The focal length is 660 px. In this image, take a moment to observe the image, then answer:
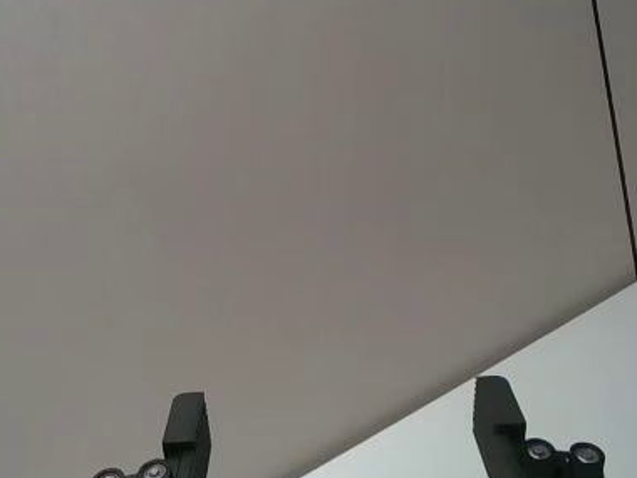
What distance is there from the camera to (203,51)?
1.220 ft

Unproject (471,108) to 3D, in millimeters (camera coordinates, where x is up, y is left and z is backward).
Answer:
(94, -110, -471)

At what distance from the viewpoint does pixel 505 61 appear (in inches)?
18.76

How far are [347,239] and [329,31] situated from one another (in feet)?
0.446

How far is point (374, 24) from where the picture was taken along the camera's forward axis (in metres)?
0.419

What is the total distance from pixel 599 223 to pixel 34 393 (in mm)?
450

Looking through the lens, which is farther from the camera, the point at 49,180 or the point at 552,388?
the point at 552,388

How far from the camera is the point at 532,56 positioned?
488 mm

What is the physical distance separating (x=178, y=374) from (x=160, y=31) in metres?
0.205

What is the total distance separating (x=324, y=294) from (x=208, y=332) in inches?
3.23

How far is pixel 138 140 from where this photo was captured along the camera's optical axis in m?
0.366

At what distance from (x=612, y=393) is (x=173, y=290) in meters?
0.264

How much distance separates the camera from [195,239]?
395 mm

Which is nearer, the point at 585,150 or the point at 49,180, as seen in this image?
the point at 49,180

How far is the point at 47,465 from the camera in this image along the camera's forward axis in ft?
1.262

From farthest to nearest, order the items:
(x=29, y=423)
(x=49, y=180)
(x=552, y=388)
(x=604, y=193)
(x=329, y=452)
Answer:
(x=604, y=193) > (x=329, y=452) > (x=552, y=388) > (x=29, y=423) > (x=49, y=180)

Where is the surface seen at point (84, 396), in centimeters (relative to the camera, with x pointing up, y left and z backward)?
(-9.1, 13.6, -38.5)

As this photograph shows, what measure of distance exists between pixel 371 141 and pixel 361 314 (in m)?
0.120

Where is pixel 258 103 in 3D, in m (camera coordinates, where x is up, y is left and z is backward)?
(0.082, 0.036, -0.394)

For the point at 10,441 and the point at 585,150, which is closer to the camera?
the point at 10,441

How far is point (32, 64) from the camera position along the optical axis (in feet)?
1.090

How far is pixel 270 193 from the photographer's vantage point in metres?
0.412

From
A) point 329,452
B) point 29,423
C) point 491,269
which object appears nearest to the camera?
point 29,423
